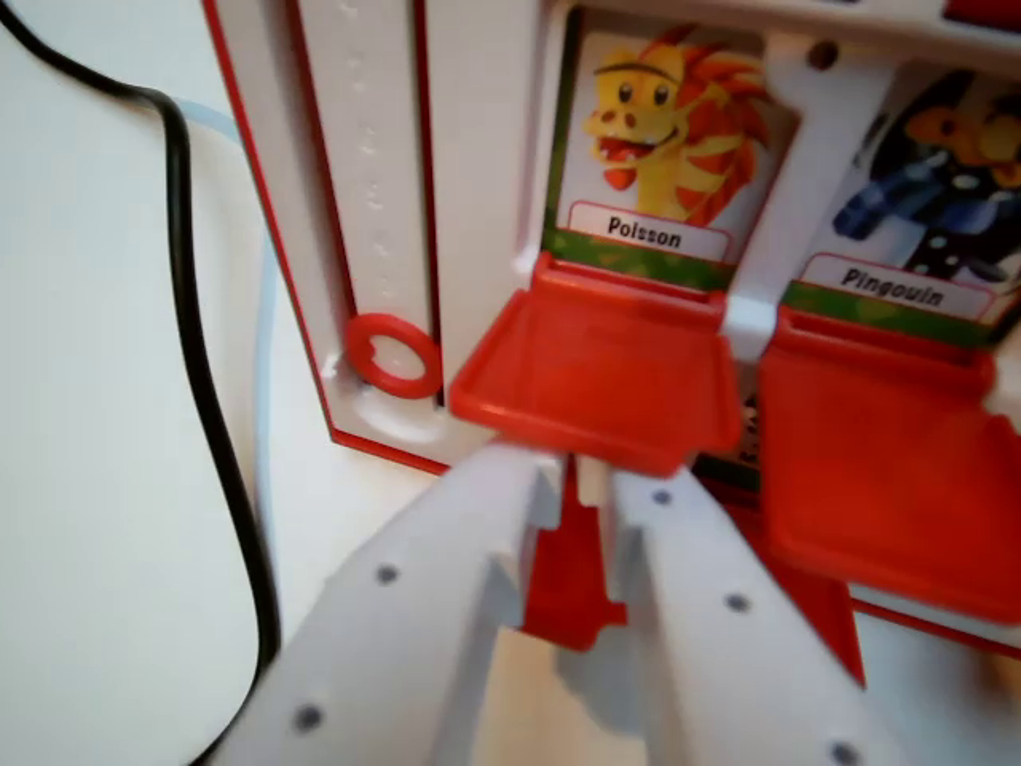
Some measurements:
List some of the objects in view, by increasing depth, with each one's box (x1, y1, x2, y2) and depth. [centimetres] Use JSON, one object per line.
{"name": "cartoon animal card", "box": [785, 62, 1021, 346], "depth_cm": 6.4}
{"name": "cartoon animal card", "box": [544, 10, 796, 290], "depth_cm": 6.5}
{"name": "black cable", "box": [0, 0, 281, 709], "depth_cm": 12.8}

